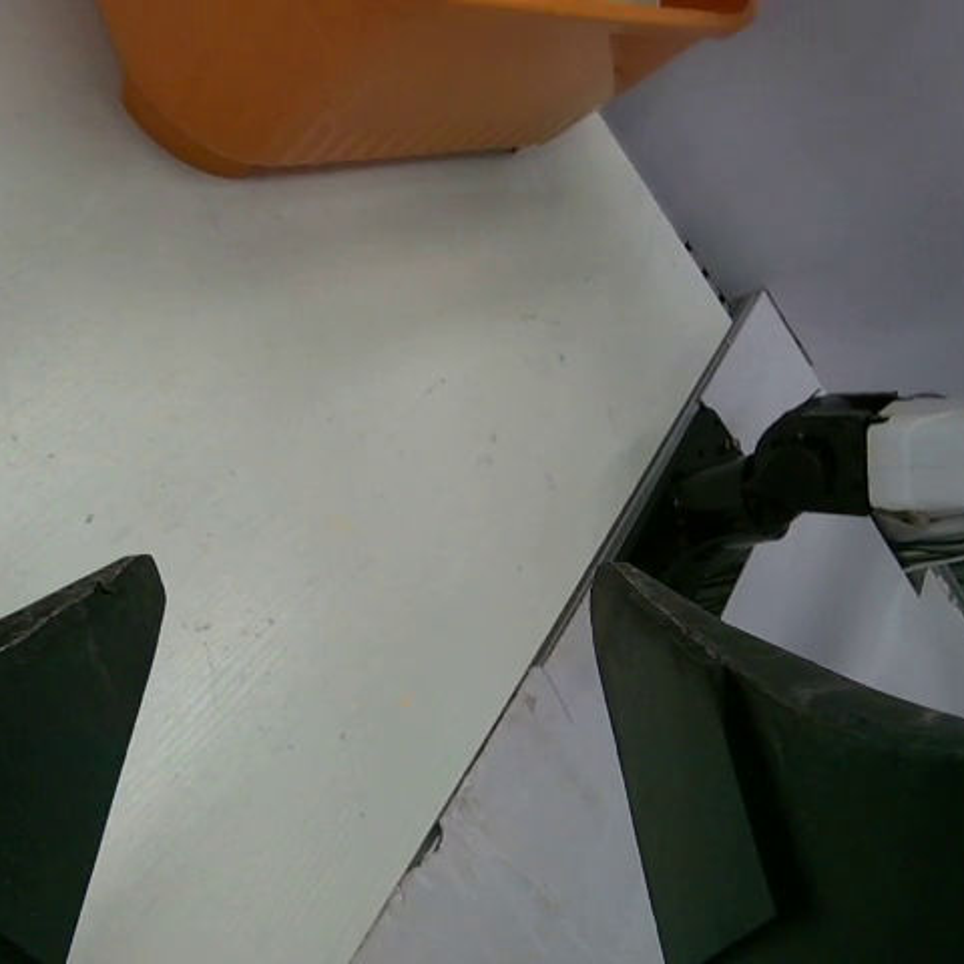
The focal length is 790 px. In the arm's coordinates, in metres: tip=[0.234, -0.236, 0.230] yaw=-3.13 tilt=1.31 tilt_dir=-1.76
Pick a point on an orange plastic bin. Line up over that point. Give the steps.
Orange plastic bin: pixel (244, 85)
Going straight down, the gripper lands at: (69, 683)
Gap right in the image ≈ 0.014 m
Gap up in the image ≈ 0.249 m
Image right, in the arm's axes = (cos(yaw), sin(yaw)) = (cos(-3.13), sin(-3.13)) = (-1.000, -0.012)
Image up, in the arm's axes = (-sin(yaw), cos(yaw)) = (0.012, -1.000)
Move = gap right × image right + gap up × image up = 0.014 × (-1.000, -0.012) + 0.249 × (0.012, -1.000) = (-0.011, -0.249) m
New position = tip + move = (0.234, -0.236) + (-0.011, -0.249) = (0.223, -0.485) m
Length of the move = √((-0.011)² + (-0.249)²) = 0.249 m
Lined up to begin with (within 0.02 m)? 0.249 ≥ 0.02, so no
